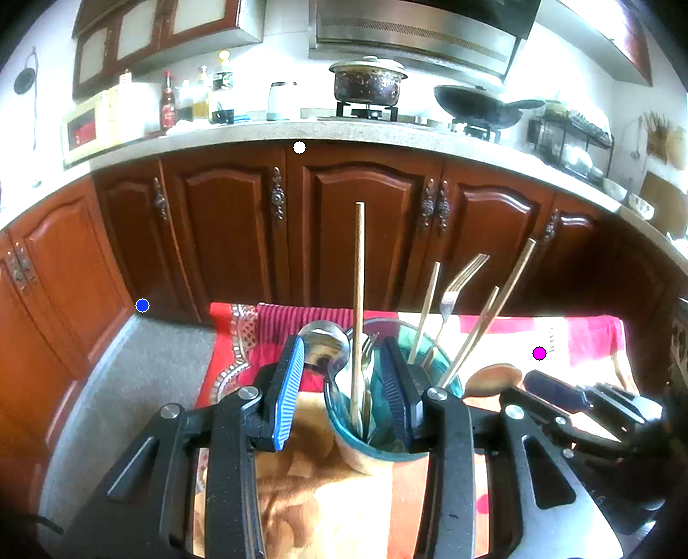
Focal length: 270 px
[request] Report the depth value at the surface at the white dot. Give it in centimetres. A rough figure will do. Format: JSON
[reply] {"estimate_cm": 59}
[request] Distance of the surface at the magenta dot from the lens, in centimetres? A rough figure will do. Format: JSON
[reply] {"estimate_cm": 34}
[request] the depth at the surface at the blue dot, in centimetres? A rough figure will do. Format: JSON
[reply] {"estimate_cm": 97}
